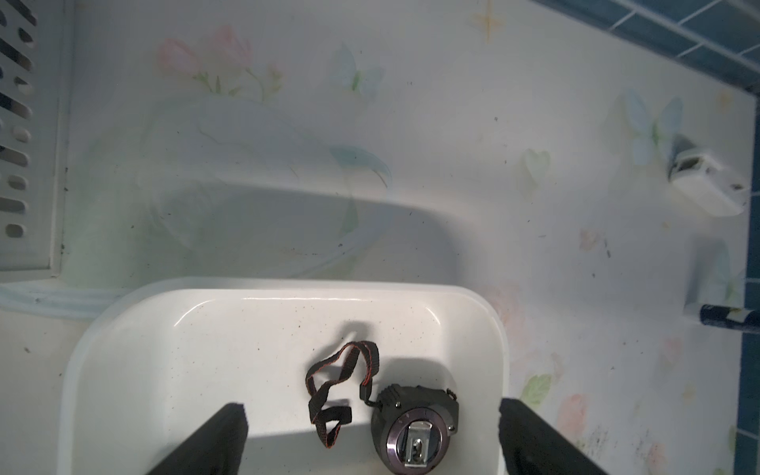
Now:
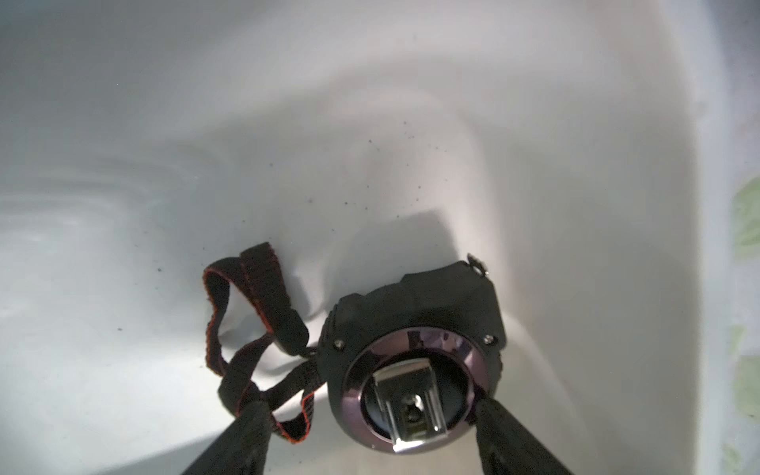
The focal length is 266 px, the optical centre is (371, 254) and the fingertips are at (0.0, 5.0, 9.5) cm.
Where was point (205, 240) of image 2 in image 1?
[328, 321]
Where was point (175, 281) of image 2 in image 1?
[303, 334]
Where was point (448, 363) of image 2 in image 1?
[436, 430]
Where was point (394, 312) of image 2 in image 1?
[421, 399]
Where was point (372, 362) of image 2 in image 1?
[409, 418]
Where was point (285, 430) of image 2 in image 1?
[327, 438]
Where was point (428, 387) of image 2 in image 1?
[426, 439]
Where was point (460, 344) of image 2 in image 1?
[441, 424]
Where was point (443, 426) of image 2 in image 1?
[426, 460]
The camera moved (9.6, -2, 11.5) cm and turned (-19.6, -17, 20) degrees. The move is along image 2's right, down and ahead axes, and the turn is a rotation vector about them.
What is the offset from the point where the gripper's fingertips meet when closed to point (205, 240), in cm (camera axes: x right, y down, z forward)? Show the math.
Match in image 1: (328, 321)
Lens distortion: small
Corrected for the turn = (328, 321) rotated by (19.6, 17, -20) degrees = (416, 226)
Parallax in x = 416 − 205 = 211 px
Pixels from centre = 416 − 371 = 45 px
Depth = (focal length × move right − pixels from centre × move ahead) / parallax = (266 × 9.6 − 45 × 11.5) / 211 = (2553.6 − 517.5) / 211 = 2036.1 / 211 = 9.6 cm
Right of the camera = (x − centre x) × depth / focal length = (205 − 371) × 9.6 / 266 = -6.0 cm
Down from the camera = (y − centre y) × depth / focal length = (240 − 254) × 9.6 / 266 = -0.5 cm
Offset = (right, down, depth) − fingertips = (-6.0, -0.5, 9.6) − (0.0, 5.0, 9.5) = (-6.0, -5.5, 0.1) cm
Between the fingers? no
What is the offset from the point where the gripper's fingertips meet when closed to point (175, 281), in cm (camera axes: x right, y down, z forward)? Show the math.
Match in image 1: (303, 334)
Lens distortion: small
Corrected for the turn = (303, 334) rotated by (19.6, 17, -20) degrees = (398, 245)
Parallax in x = 398 − 175 = 223 px
Pixels from centre = 398 − 371 = 27 px
Depth = (focal length × move right − pixels from centre × move ahead) / parallax = (266 × 9.6 − 27 × 11.5) / 223 = (2553.6 − 310.5) / 223 = 2243.1 / 223 = 10.1 cm
Right of the camera = (x − centre x) × depth / focal length = (175 − 371) × 10.1 / 266 = -7.4 cm
Down from the camera = (y − centre y) × depth / focal length = (281 − 254) × 10.1 / 266 = 1.0 cm
Offset = (right, down, depth) − fingertips = (-7.4, 1.0, 10.1) − (0.0, 5.0, 9.5) = (-7.4, -4.0, 0.6) cm
Between the fingers? no
